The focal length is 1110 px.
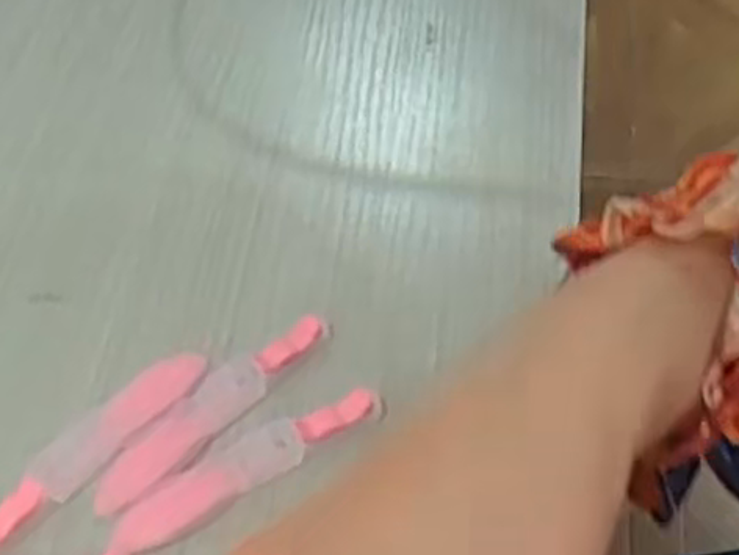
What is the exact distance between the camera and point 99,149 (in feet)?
1.294

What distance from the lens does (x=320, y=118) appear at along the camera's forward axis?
397 mm

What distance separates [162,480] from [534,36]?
209mm

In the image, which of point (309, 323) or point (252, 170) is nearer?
point (309, 323)

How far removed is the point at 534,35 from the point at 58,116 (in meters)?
0.175

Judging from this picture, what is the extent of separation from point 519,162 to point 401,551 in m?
0.184

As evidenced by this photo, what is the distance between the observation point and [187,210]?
37.6cm

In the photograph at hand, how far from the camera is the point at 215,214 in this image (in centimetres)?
37.3

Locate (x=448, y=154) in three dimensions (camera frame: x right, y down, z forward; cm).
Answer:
(2.8, -4.3, 38.2)

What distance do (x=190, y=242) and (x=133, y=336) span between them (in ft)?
0.126

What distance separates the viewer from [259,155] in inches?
15.15

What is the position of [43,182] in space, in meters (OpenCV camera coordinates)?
(-0.110, -0.033, 0.390)

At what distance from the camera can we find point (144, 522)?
31.4 centimetres

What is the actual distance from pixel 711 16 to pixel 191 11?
1.115 meters

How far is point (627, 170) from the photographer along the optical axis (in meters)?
1.271

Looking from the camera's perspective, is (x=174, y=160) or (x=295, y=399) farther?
(x=174, y=160)

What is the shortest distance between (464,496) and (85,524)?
13.2 cm

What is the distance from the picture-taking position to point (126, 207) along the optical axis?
37.8 centimetres

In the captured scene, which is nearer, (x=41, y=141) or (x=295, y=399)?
(x=295, y=399)

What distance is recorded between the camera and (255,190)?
1.235 feet

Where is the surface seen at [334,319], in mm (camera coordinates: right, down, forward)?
(-10, 12, 345)
